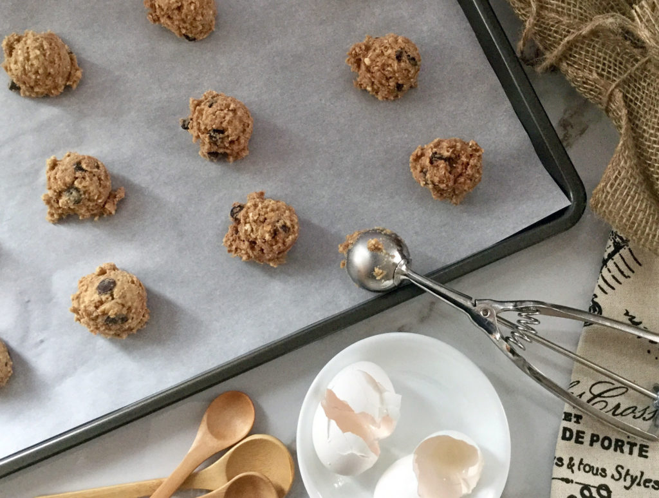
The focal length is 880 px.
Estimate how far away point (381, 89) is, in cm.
47.3
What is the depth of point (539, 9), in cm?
44.9
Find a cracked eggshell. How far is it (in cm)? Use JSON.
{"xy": [361, 401], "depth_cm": 42.6}
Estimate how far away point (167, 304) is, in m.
0.468
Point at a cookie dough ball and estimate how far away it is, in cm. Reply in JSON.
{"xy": [79, 188], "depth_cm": 45.8}
